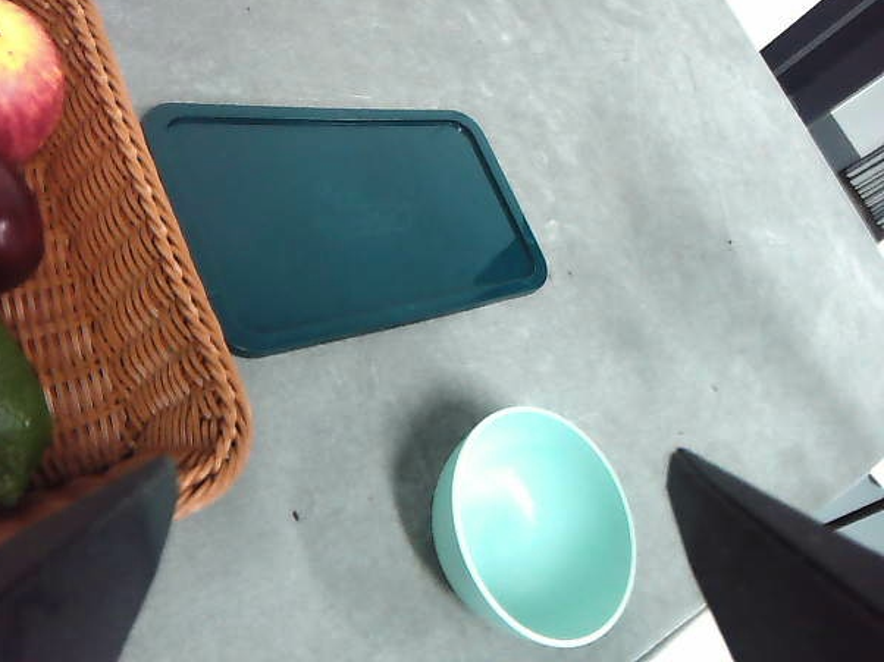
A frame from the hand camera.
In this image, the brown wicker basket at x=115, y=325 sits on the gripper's left.
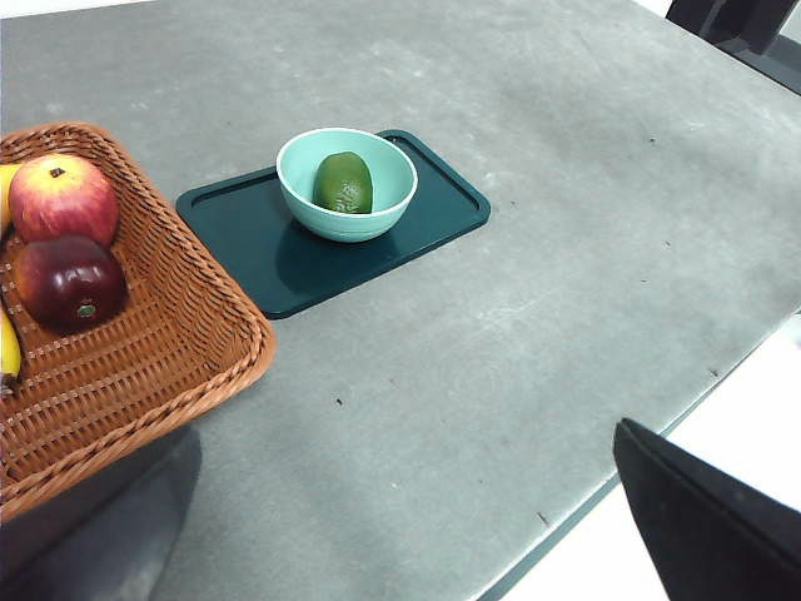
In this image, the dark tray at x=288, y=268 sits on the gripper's left.
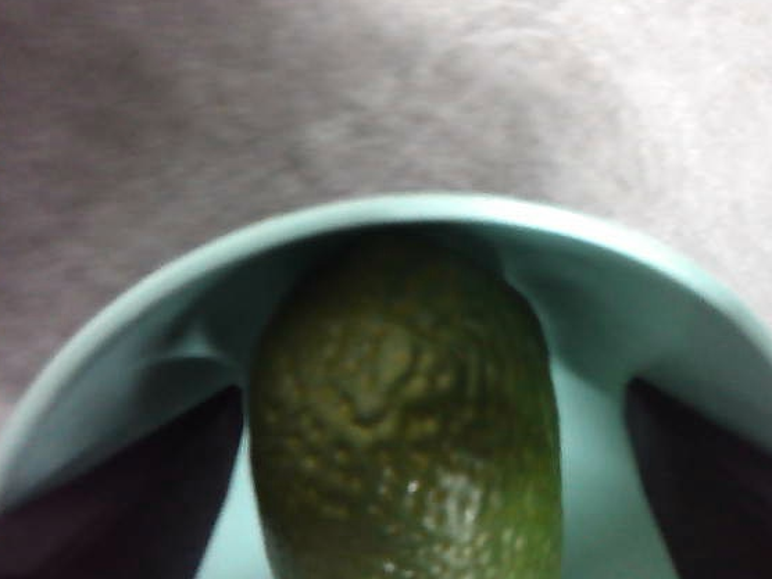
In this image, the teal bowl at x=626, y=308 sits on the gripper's right.
